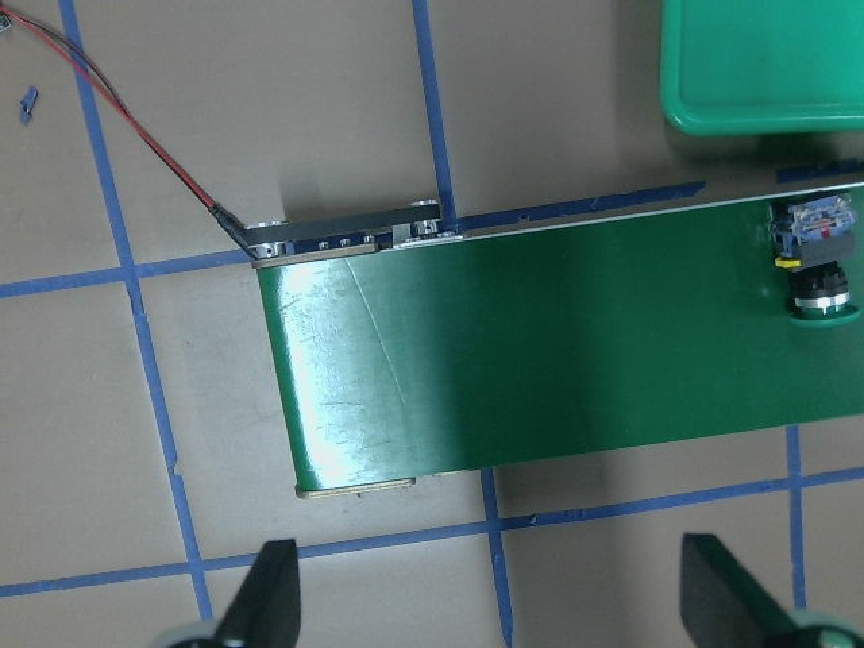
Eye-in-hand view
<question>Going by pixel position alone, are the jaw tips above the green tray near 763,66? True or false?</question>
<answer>False.</answer>
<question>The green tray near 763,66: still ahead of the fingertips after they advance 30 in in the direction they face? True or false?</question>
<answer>False.</answer>
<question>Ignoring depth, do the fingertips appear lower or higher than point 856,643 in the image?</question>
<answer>Higher.</answer>
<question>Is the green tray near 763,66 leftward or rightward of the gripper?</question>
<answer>right</answer>
